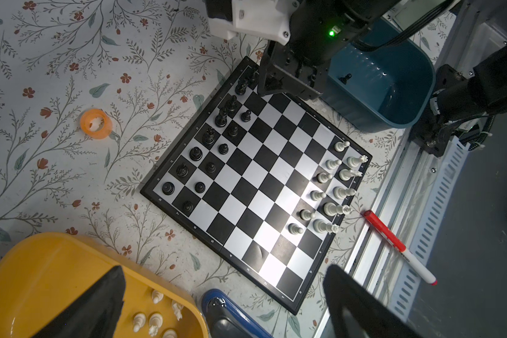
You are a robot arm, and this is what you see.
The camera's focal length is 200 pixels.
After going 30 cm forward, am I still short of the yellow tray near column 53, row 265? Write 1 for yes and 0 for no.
0
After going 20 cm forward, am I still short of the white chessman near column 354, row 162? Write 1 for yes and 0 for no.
1
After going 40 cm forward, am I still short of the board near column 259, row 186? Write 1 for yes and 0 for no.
0
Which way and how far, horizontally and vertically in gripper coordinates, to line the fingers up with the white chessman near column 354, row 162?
22.6 cm right; 7.1 cm down
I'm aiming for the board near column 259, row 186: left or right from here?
right
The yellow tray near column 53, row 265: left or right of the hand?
left
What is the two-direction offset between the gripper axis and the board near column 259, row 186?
5.9 cm right; 9.2 cm down
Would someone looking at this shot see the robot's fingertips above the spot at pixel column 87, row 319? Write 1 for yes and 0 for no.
1
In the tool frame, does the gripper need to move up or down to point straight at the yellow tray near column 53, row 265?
down
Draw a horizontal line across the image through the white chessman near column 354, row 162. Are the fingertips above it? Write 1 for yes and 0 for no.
0
